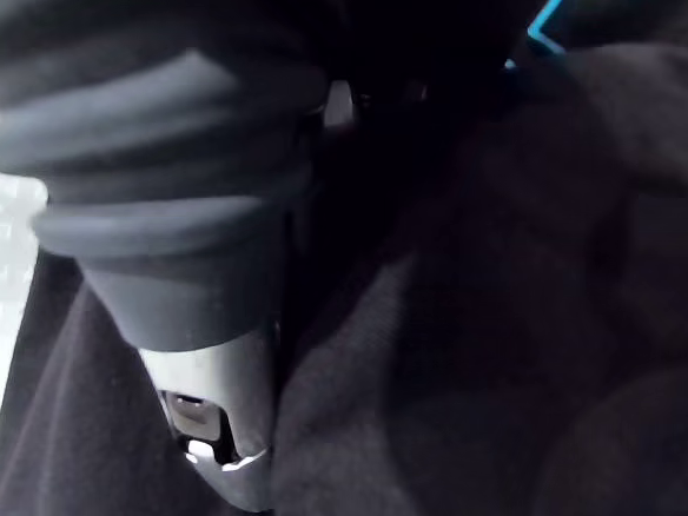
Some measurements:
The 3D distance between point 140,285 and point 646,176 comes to 0.111 meters.
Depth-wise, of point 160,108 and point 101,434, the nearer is point 160,108.
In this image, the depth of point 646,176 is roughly 0.089 meters.
